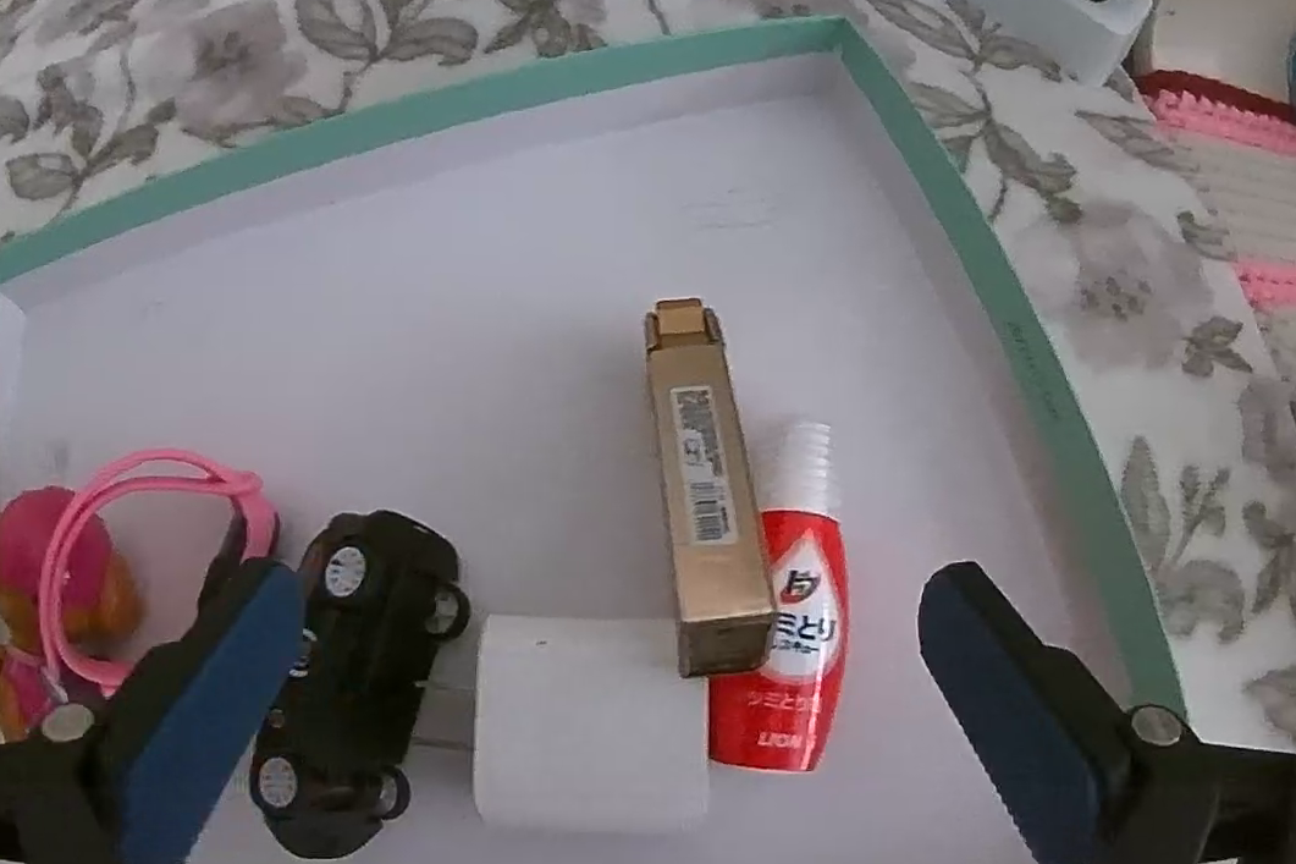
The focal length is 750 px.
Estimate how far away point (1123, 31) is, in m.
0.198
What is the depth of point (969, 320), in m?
0.171
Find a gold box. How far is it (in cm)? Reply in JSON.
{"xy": [723, 594], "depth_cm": 11.3}
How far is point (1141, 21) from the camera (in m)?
0.202
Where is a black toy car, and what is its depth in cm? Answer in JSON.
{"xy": [384, 600], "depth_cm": 13.1}
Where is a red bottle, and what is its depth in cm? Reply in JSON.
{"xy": [771, 721], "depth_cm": 12.2}
